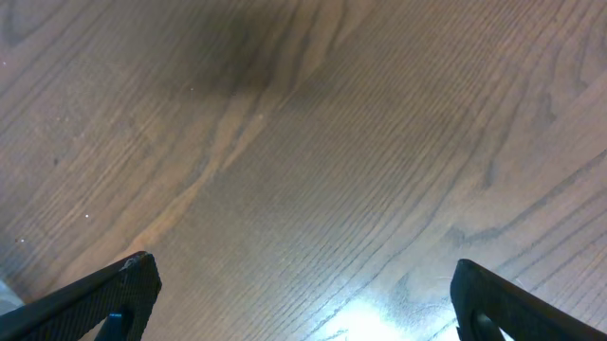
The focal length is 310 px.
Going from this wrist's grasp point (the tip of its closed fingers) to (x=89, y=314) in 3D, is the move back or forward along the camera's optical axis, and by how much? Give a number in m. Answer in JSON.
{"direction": "back", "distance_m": 0.026}

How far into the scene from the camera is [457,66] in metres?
0.264

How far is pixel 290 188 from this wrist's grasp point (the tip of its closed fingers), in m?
0.184

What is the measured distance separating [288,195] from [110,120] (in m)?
0.189

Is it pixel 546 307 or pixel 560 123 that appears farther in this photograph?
pixel 560 123

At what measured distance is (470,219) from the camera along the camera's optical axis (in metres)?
0.262

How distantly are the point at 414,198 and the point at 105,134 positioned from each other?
0.296m

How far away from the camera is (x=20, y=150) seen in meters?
0.306

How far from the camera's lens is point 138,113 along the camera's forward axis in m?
0.294

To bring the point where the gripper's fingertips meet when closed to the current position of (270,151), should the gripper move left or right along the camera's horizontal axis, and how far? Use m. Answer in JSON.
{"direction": "left", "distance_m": 0.027}

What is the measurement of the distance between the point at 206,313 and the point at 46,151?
0.739ft

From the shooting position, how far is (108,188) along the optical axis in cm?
29.6

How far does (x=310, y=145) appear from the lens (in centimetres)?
27.7

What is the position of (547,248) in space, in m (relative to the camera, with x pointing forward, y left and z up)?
(0.255, -0.207, -0.067)

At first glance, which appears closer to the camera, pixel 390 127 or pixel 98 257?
pixel 390 127

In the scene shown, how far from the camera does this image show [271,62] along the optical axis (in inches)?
11.07

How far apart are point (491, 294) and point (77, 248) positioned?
351 millimetres

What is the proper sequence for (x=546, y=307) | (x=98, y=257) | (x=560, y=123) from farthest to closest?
(x=98, y=257) → (x=560, y=123) → (x=546, y=307)

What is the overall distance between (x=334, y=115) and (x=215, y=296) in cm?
19.9

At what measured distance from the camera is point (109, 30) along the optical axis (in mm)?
298

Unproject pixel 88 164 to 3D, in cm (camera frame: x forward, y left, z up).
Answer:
(29.9, 20.8, 0.5)

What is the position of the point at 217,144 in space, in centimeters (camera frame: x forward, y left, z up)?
(28.5, 7.7, 2.3)

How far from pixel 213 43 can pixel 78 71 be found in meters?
0.141

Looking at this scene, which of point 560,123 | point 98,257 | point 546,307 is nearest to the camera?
point 546,307

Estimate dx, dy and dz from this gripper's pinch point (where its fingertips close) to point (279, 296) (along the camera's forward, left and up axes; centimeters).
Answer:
(18.3, 1.9, -8.0)

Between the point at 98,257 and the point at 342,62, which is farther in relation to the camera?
the point at 98,257

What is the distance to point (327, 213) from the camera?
274 mm
